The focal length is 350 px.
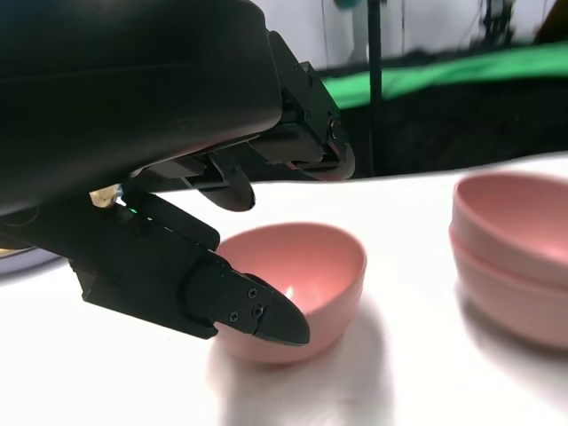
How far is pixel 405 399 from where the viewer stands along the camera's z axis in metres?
0.190

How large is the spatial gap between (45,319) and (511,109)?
978 millimetres

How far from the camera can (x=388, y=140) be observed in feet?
2.951

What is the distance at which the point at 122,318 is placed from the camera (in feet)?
0.971

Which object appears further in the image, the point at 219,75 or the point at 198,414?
the point at 198,414

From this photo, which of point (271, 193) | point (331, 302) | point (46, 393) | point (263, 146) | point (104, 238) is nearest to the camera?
point (104, 238)

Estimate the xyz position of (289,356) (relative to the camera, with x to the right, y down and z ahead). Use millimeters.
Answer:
(1, 87, 212)

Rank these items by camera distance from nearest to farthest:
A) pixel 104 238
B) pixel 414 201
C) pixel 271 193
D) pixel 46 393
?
pixel 104 238 → pixel 46 393 → pixel 414 201 → pixel 271 193

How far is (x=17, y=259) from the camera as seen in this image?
40.5 cm

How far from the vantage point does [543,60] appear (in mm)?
832

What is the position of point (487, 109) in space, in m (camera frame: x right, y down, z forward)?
(0.481, -0.250, 0.844)

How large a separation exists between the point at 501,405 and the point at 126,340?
25.1 cm

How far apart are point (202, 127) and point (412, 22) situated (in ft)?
6.268

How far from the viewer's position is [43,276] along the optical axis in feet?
1.276

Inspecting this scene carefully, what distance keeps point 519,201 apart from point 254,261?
0.203 metres

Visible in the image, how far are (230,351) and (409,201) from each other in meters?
0.290

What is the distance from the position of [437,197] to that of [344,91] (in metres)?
0.525

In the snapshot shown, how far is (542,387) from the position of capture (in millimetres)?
185

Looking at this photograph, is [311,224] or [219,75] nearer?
[219,75]

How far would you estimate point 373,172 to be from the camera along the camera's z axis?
876 mm

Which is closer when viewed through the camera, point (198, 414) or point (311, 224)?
point (198, 414)

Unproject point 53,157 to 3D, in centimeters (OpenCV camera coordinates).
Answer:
(-3.8, -0.9, 5.6)

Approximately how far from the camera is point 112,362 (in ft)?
0.814
